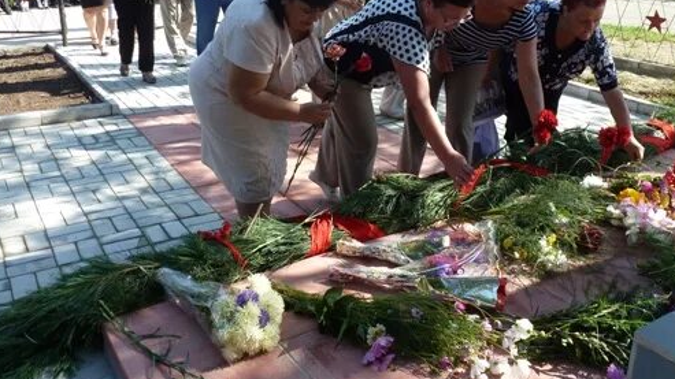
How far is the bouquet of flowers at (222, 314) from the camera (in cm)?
202.3
